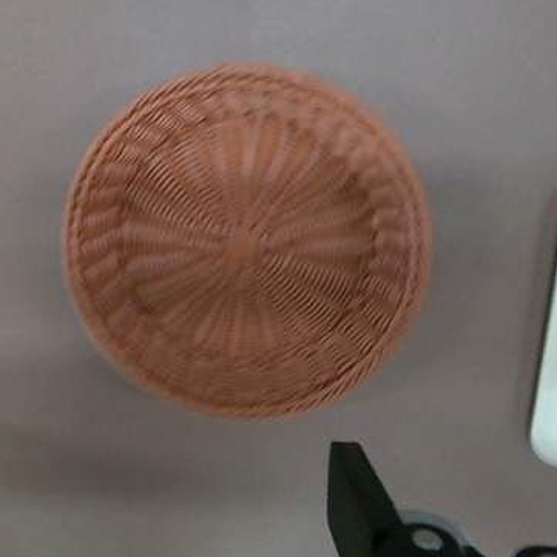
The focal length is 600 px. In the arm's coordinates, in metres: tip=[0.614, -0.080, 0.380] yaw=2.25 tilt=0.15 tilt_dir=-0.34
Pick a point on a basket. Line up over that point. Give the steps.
Basket: pixel (247, 241)
Going straight down, the gripper lands at: (239, 218)
Error right in the picture ≈ 0.006 m
Error up in the picture ≈ -0.021 m
Picture right, in the arm's axes = (cos(yaw), sin(yaw)) = (cos(2.25), sin(2.25)) = (-0.628, 0.778)
Picture up, in the arm's axes = (-sin(yaw), cos(yaw)) = (-0.778, -0.628)
Move = error right × picture right + error up × picture up = 0.006 × (-0.628, 0.778) + (-0.021) × (-0.778, -0.628) = (0.013, 0.018) m
Goal = tip + move = (0.614, -0.080) + (0.013, 0.018) = (0.627, -0.062) m
Length of the move = √(0.013² + 0.018²) = 0.022 m
Lined up already (within 0.02 m)? 0.022 ≥ 0.02, so no
